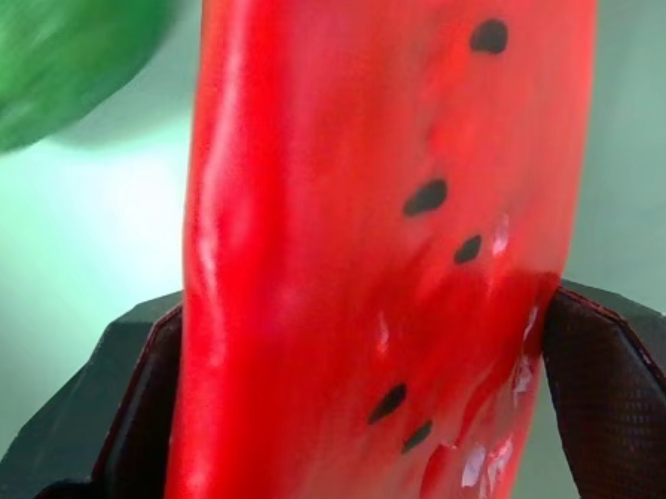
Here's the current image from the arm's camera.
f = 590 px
the point at (491,167) z-depth (cm)	7.1
depth at the point at (512,25) (cm)	6.8
the point at (579,366) depth estimate (cm)	8.2
depth to the point at (295,282) (cm)	5.4
